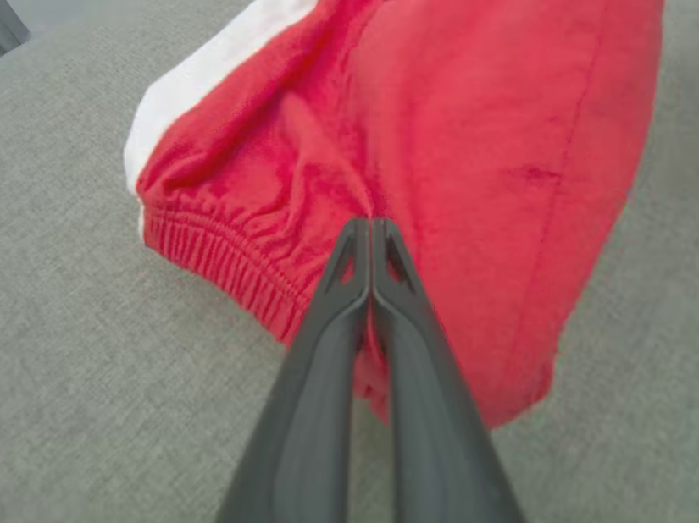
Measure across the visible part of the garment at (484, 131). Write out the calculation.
Real span ≈ 16.2 cm
Edges: (225, 27), (628, 189)
Span in the image = sqrt((628 - 225)^2 + (189 - 27)^2) = 434 px
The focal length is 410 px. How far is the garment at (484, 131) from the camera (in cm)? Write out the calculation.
Distance = focal length * real span / span in the image = 410 * 16.2 / 434 = 15.3 cm
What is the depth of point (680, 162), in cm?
17.7
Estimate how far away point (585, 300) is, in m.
0.145
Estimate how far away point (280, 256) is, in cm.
12.0
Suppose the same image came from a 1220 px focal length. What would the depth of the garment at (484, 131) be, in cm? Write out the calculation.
Distance = focal length * real span / span in the image = 1220 * 16.2 / 434 = 45.5 cm
